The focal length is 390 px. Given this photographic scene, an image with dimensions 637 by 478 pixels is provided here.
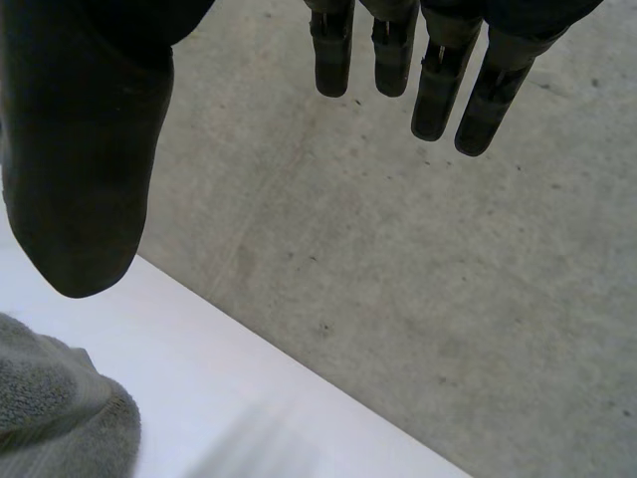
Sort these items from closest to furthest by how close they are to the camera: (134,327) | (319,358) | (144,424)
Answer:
(144,424), (134,327), (319,358)

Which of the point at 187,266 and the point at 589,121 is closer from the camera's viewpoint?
the point at 589,121

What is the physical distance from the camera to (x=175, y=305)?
2.070ft

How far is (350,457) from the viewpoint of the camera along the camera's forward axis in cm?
51.2

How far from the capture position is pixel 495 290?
0.591 m

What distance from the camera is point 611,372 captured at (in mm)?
559

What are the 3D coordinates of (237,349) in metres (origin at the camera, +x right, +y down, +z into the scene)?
(-0.120, 0.176, 0.608)

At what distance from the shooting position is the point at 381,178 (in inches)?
24.55

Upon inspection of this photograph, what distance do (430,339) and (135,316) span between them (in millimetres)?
442

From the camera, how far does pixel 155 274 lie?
0.698m

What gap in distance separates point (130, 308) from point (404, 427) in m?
0.464

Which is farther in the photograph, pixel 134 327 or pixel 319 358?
pixel 319 358

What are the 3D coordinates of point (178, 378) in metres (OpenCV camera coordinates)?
(-0.166, 0.175, 0.477)

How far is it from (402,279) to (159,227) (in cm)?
44.7

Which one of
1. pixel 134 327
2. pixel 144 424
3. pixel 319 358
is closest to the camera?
pixel 144 424

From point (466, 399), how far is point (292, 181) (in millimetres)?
445

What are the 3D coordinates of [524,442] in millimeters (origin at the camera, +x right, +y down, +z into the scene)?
(318, 315, 591)

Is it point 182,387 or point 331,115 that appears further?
point 331,115

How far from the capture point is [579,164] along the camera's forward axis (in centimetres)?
55.5

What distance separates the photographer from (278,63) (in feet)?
2.151

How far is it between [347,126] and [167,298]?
1.324 ft

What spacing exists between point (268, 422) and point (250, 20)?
2.065ft

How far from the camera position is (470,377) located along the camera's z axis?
605 mm
